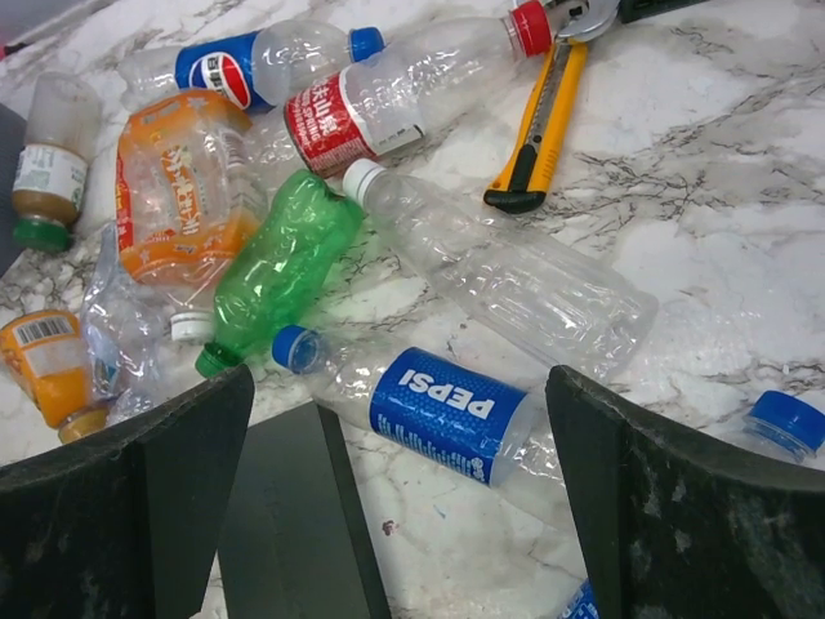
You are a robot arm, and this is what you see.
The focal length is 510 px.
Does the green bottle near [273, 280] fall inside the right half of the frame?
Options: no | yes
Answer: no
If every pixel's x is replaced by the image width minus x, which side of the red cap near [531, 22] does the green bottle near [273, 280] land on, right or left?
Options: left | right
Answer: right
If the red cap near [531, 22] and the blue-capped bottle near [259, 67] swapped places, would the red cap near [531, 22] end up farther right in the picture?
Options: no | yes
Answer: no
